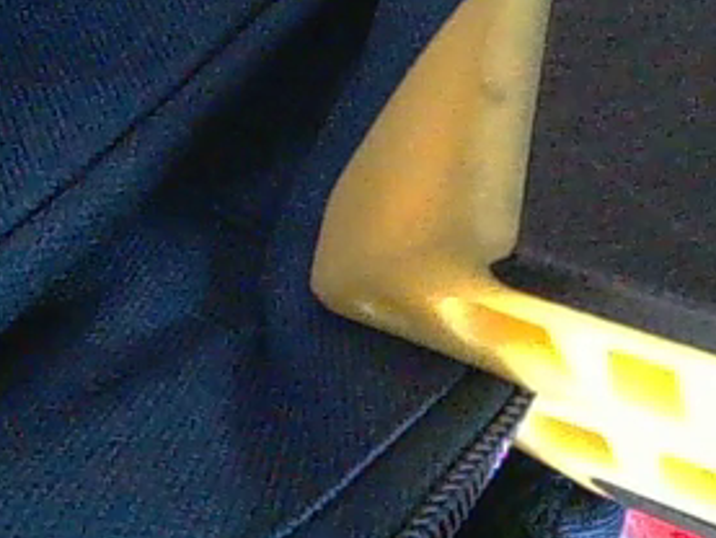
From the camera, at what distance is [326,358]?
95 mm

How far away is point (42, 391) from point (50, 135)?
0.025 m

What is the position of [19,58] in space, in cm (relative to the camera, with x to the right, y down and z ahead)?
(-3.2, -2.0, 9.7)

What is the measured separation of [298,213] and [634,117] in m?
0.044

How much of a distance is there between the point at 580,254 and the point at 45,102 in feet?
0.179

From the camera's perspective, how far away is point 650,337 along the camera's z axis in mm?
73

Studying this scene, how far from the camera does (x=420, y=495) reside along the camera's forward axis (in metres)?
0.084

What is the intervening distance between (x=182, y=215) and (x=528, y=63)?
0.133 feet

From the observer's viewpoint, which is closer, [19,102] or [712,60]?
[712,60]

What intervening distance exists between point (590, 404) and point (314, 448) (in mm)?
25

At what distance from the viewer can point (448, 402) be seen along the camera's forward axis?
9.3cm

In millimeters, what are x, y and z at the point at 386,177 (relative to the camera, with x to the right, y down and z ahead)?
(3, -8, 96)

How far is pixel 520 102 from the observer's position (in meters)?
0.084

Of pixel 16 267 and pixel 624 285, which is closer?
pixel 624 285

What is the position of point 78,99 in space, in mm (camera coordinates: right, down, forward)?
(-27, -16, 100)

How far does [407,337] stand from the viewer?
0.099m

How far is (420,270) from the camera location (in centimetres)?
8.5

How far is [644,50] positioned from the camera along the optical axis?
0.080 m

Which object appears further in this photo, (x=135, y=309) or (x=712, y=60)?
(x=135, y=309)

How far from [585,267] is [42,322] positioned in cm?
5.1

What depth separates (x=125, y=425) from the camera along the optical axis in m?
0.085
